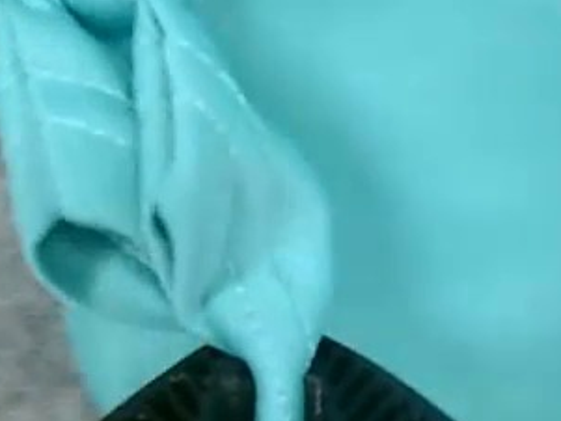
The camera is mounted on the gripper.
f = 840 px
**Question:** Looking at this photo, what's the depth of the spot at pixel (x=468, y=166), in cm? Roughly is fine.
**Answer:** Roughly 14 cm.

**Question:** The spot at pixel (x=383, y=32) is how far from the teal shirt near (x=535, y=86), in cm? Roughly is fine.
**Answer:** Looks like 3 cm.

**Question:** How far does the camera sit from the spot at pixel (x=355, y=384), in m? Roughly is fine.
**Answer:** The camera is 0.12 m from the spot at pixel (x=355, y=384).

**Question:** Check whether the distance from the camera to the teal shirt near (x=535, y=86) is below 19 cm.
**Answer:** Yes.

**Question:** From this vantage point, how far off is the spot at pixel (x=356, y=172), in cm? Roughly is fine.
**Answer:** About 14 cm from the camera.

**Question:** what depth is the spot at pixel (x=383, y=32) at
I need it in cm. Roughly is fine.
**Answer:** The camera is 13 cm from the spot at pixel (x=383, y=32).

